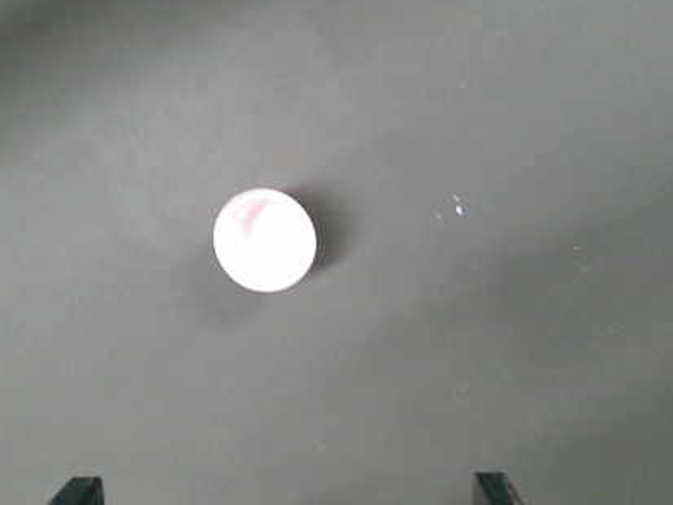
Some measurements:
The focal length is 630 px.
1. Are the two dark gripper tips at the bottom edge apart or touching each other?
The gripper tips are apart.
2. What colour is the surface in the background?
The surface is grey.
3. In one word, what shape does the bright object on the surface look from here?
Round
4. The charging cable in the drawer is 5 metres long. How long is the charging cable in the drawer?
5 metres
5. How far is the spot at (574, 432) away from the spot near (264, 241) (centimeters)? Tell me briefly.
That's roughly 34.6 cm.
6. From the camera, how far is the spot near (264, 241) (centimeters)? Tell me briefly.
Estimated at 53.7 cm.
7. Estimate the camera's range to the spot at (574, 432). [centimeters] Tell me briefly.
That's 59.7 cm.
